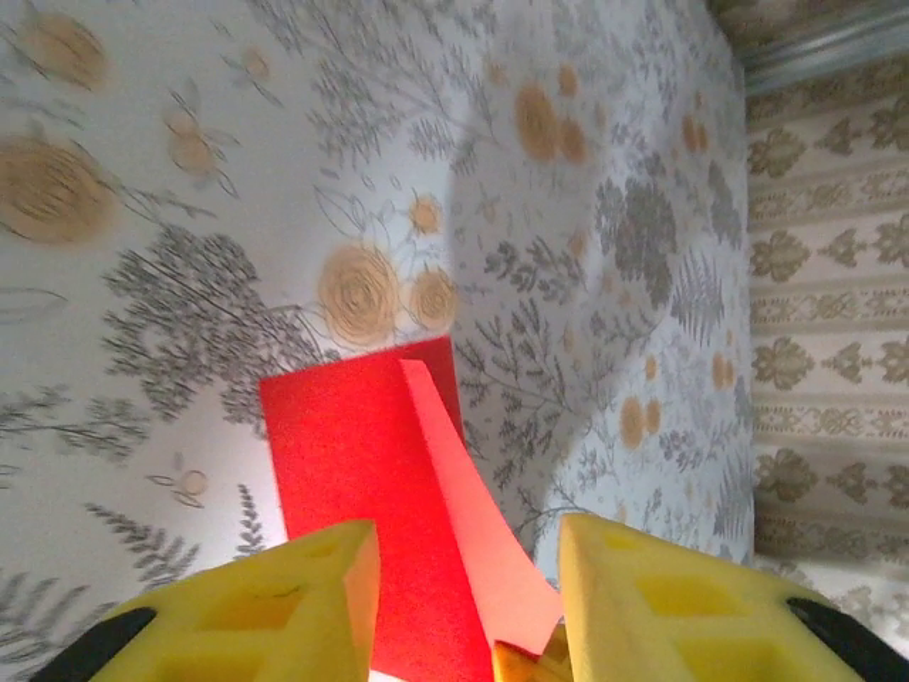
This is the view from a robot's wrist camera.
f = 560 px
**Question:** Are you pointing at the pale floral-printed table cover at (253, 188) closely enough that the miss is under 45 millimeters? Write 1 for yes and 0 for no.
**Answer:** 0

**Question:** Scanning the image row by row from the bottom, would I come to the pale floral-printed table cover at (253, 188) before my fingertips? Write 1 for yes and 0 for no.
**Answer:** 0

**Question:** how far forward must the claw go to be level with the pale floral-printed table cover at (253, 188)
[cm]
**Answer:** 12.3 centimeters

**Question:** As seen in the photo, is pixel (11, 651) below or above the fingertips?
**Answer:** below

